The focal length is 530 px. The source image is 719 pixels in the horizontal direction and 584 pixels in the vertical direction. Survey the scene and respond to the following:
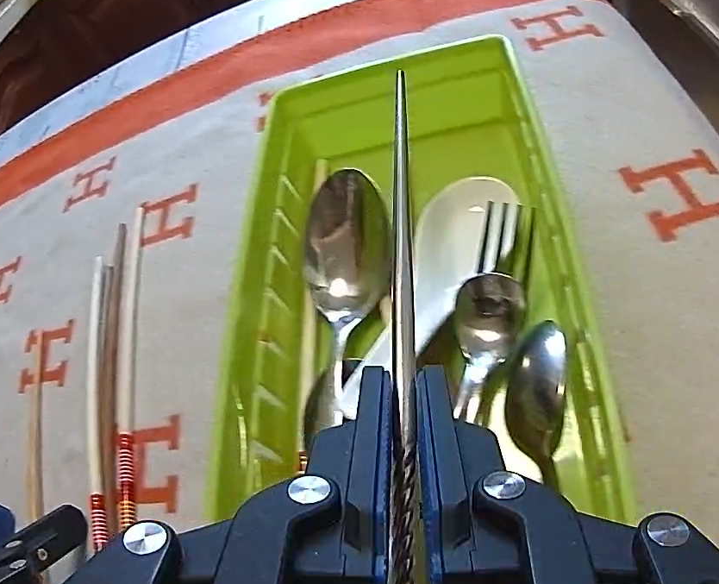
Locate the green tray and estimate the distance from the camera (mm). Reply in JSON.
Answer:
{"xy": [574, 283], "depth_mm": 146}

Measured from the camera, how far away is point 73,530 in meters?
0.198

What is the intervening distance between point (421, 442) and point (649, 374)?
11.1cm

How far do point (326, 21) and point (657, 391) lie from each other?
35.0cm

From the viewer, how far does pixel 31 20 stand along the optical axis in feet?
2.587

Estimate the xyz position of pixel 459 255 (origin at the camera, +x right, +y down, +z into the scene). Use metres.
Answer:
(0.037, -0.013, 0.194)

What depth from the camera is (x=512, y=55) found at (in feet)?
0.676

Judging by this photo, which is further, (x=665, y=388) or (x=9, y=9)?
(x=9, y=9)

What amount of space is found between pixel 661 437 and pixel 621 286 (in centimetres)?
6.1

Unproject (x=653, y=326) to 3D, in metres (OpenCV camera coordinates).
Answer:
(0.106, 0.014, 0.172)

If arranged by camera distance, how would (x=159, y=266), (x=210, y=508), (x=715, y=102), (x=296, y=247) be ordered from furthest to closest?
(x=715, y=102)
(x=159, y=266)
(x=296, y=247)
(x=210, y=508)

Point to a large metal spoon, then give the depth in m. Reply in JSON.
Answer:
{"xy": [349, 249], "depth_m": 0.207}

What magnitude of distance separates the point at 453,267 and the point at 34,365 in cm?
25.9

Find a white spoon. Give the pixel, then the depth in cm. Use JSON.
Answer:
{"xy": [461, 215], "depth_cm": 20.5}

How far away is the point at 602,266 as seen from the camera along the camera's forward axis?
192 millimetres

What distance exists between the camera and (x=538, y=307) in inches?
7.47

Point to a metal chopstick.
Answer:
(403, 266)

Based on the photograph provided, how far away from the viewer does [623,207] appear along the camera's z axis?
20.2 centimetres

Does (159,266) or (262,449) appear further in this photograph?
(159,266)

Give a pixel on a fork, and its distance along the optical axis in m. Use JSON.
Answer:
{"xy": [505, 232], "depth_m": 0.191}

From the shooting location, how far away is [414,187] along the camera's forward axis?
9.67 inches

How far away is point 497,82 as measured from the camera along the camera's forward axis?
0.767 feet
